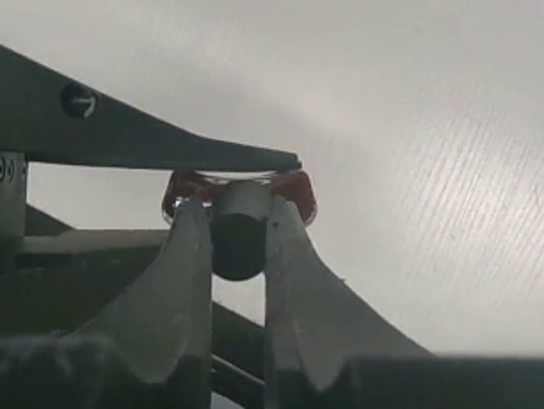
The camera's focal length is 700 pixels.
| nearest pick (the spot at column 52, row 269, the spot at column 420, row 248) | the spot at column 52, row 269 |
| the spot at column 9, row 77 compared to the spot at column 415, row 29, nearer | the spot at column 9, row 77 |
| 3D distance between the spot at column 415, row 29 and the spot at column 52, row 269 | 13 in |
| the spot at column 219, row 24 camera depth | 17 in |
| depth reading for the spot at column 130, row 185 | 18 in |
